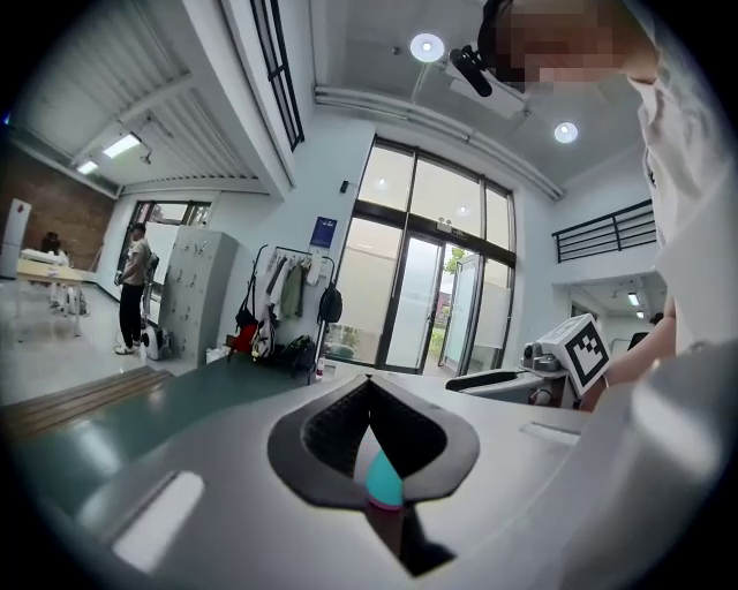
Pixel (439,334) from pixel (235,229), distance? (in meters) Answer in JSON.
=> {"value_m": 3.83}
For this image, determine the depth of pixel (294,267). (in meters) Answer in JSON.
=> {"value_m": 1.77}
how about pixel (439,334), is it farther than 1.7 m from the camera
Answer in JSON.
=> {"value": true}
